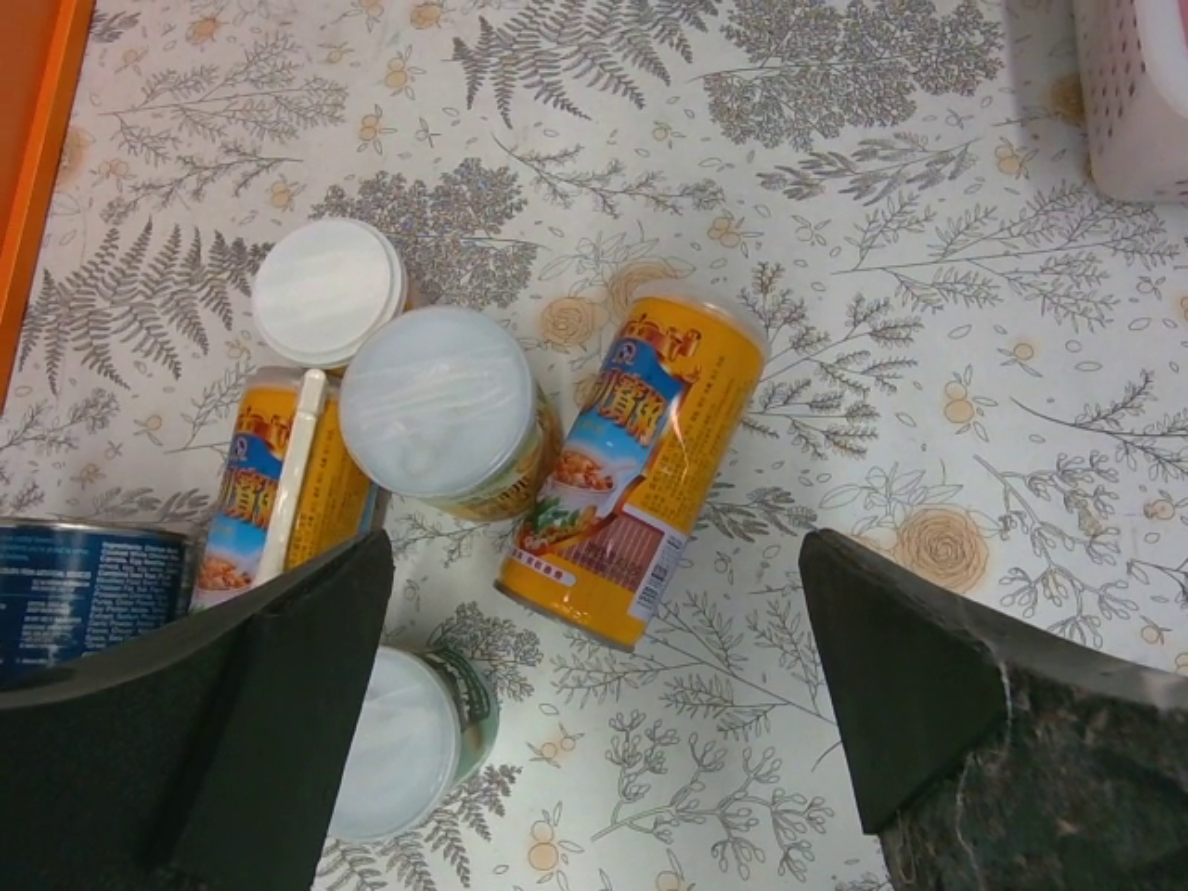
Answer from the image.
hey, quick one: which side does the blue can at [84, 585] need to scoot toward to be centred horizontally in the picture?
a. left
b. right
b.
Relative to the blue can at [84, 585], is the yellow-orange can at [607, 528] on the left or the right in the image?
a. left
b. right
b.
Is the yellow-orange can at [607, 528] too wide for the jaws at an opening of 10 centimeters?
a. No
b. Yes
a.
